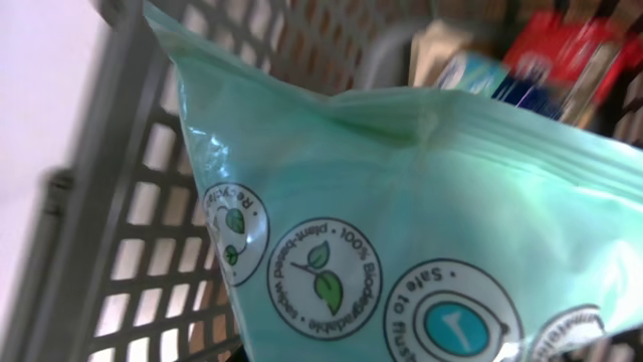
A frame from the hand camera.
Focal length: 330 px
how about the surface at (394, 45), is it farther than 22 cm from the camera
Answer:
Yes
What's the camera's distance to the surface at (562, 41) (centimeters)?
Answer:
About 28 cm from the camera.
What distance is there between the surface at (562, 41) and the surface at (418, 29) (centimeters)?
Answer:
roughly 13 cm
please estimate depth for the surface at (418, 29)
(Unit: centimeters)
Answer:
I'd say 35 cm.
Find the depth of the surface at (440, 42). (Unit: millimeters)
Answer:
Around 339 mm.
